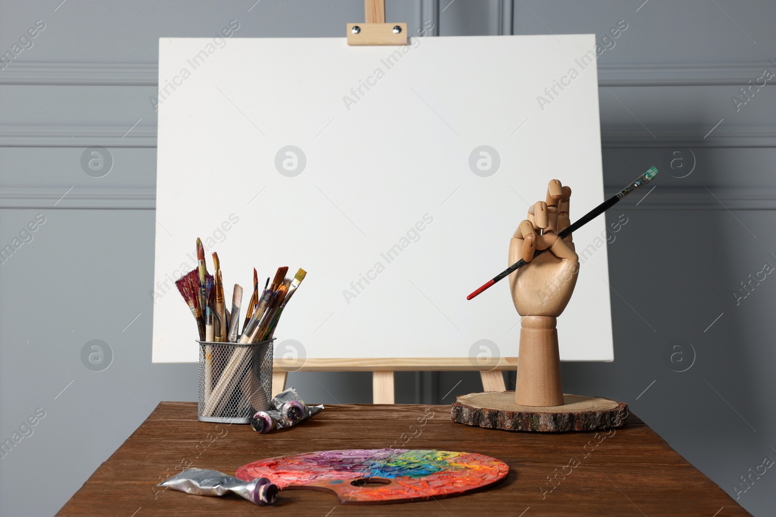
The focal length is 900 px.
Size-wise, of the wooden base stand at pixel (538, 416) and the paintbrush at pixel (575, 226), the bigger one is the paintbrush.
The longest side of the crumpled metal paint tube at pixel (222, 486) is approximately 10.8 centimeters.
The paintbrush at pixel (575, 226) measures 0.8 centimeters across.
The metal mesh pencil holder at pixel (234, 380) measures 9.9 centimeters across.
